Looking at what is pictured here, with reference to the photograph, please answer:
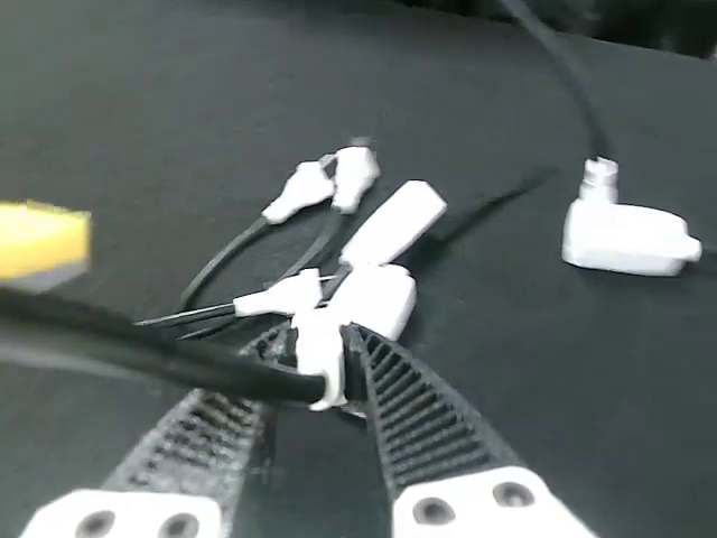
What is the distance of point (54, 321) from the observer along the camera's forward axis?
64 mm

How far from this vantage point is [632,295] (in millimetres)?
245

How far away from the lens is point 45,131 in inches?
13.93

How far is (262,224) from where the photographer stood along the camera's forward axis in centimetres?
28.6

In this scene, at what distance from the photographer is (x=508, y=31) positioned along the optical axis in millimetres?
386

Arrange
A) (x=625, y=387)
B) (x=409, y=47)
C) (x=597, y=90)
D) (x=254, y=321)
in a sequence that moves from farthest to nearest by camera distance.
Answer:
1. (x=409, y=47)
2. (x=597, y=90)
3. (x=254, y=321)
4. (x=625, y=387)

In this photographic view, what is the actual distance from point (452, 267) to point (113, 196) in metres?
0.206

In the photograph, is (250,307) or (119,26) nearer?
(250,307)

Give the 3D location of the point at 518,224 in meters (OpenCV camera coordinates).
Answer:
(0.090, -0.020, 0.276)

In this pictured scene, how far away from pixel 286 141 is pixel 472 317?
0.168 metres

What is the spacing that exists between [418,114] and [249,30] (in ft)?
0.570

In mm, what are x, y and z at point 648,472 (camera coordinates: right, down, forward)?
(115, 82, 198)

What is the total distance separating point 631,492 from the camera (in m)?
0.194

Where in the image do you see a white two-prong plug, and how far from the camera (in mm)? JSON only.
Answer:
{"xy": [316, 356], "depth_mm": 117}

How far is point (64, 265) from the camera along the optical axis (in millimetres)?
96

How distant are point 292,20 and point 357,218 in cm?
22.4

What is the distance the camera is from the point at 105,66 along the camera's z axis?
0.398 metres

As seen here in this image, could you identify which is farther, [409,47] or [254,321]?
[409,47]
